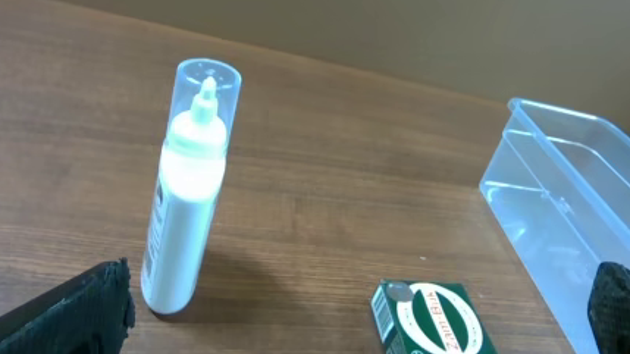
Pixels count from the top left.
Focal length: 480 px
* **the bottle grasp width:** 2.8 centimeters
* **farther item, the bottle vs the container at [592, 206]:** the container
